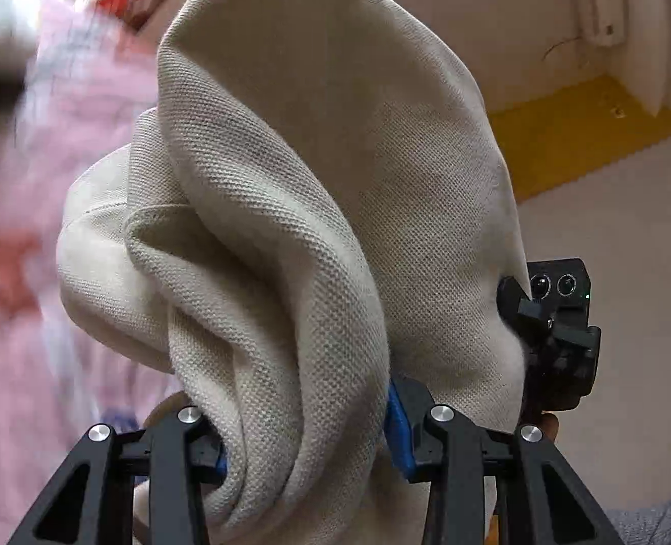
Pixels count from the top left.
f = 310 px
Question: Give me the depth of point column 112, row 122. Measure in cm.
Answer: 34.5

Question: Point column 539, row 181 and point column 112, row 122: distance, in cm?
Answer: 185.7

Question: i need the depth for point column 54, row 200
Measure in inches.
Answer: 9.6

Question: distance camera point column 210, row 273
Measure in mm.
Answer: 75

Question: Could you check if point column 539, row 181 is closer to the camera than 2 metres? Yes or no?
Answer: yes

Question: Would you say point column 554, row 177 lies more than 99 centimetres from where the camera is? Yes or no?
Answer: yes

